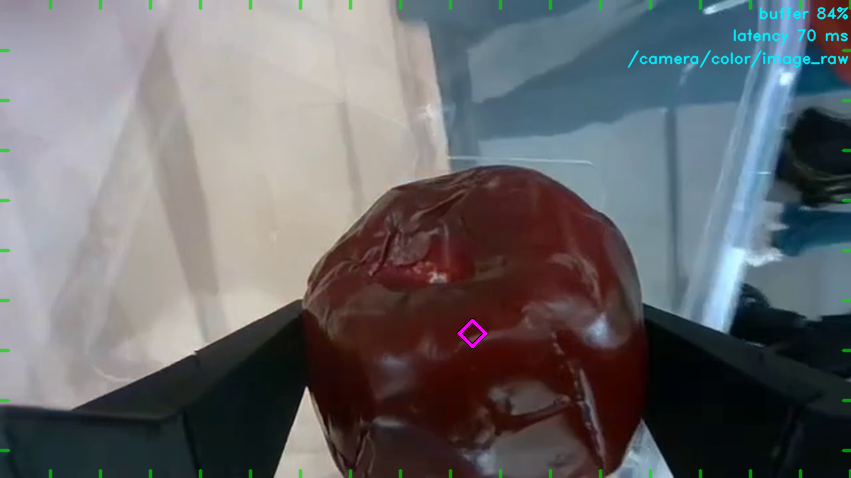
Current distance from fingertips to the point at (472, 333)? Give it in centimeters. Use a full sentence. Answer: The point at (472, 333) is located 4.0 centimetres from the end effector's fingertips.
